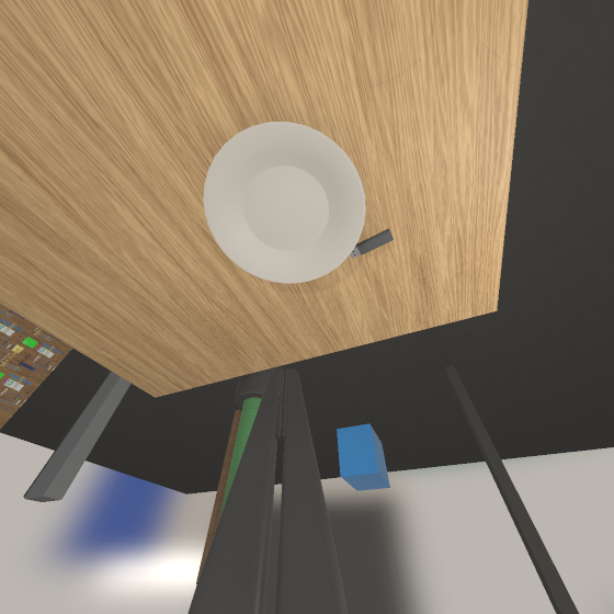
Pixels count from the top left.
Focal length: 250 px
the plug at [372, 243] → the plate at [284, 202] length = 10.9 cm.
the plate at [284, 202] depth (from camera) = 26.3 cm.
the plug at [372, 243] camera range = 28.8 cm.
